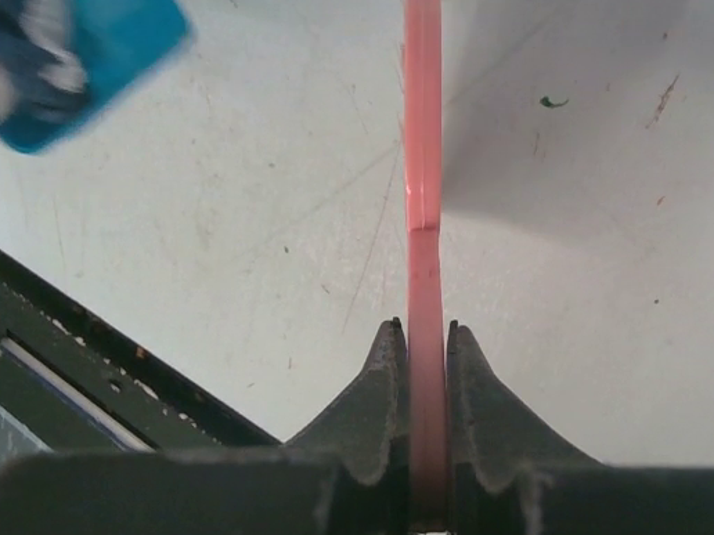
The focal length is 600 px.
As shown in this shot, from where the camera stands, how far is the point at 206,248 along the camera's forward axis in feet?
1.274

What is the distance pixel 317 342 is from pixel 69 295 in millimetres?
230

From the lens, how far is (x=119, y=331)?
1.517 ft

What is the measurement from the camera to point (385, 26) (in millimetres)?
288

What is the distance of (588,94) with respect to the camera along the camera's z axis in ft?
0.794

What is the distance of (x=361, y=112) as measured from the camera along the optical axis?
0.305 metres

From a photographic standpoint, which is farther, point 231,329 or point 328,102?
point 231,329

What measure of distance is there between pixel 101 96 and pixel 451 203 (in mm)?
154

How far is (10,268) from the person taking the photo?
0.525 m

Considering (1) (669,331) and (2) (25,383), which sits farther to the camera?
(2) (25,383)

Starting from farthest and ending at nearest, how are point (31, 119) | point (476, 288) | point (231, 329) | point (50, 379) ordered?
point (50, 379) > point (231, 329) > point (476, 288) > point (31, 119)

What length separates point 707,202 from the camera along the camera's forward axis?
22.4cm

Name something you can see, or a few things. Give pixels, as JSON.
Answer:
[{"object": "pink brush", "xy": [424, 118]}]

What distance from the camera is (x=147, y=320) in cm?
43.7

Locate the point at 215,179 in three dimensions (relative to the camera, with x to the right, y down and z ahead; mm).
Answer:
(-83, -53, 371)

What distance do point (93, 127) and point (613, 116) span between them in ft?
1.109

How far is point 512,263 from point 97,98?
187 mm

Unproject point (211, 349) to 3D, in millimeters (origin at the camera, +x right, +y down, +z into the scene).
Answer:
(-93, 53, 406)
